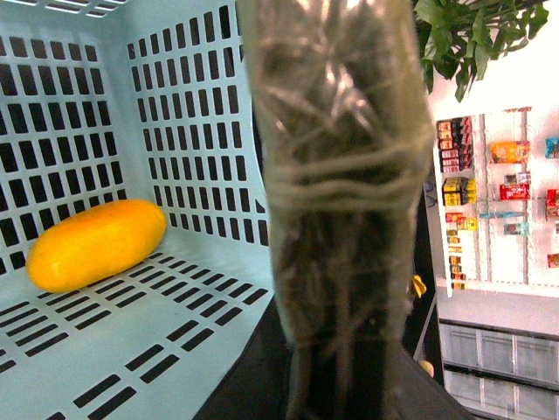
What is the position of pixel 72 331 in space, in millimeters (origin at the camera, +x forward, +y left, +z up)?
(235, 140, -79)

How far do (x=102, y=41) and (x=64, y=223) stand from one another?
0.153 m

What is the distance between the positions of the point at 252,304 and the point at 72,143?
0.198m

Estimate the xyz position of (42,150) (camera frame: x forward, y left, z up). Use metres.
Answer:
(0.268, 0.184, 0.050)

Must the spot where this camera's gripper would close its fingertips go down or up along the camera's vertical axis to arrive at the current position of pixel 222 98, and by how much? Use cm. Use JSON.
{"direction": "up", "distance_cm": 11.1}

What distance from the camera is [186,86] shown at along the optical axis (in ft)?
0.942

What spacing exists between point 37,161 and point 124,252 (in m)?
0.095

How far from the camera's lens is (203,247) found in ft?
1.059

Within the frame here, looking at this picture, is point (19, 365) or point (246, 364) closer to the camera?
point (246, 364)

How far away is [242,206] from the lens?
0.298 metres

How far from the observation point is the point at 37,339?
0.228 m

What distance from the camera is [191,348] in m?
0.219

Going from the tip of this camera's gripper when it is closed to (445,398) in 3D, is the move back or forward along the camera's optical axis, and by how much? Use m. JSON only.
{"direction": "back", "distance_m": 0.043}

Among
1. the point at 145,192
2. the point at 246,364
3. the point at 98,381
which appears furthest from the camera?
the point at 145,192

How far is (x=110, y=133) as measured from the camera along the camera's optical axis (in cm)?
31.2

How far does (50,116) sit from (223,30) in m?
0.152

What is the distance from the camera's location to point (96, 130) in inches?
11.86

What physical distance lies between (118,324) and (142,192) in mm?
135

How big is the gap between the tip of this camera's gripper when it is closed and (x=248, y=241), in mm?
205

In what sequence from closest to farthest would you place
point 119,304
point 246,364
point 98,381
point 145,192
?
point 246,364, point 98,381, point 119,304, point 145,192

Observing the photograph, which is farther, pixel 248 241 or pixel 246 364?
pixel 248 241

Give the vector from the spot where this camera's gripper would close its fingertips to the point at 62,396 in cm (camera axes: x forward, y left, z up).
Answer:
(8.4, 12.7, -7.9)

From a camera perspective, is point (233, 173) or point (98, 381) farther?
point (233, 173)

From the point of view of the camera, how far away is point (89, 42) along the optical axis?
284 mm

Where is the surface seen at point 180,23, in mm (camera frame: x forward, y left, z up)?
(269, 77, 149)

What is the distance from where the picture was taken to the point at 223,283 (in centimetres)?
28.6

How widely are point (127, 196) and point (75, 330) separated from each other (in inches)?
5.17
